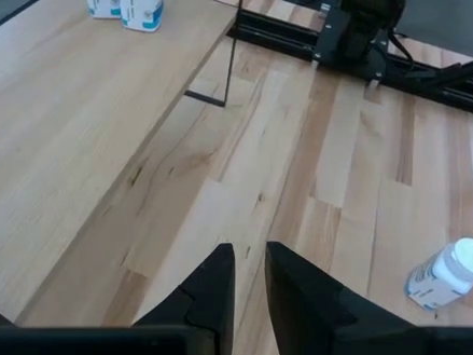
**Question:** After a 26 cm push forward along its pointing axis, is the end effector still shy of the stubby translucent white bottle at [442, 280]? Answer yes or no.
**Answer:** No

**Question:** What would it take, sideways and vertically, for the arm to point at the stubby translucent white bottle at [442, 280]? Roughly is fine. Reply in plain English.
**Answer:** Needs 21 cm right and 14 cm down to point at the stubby translucent white bottle at [442, 280].

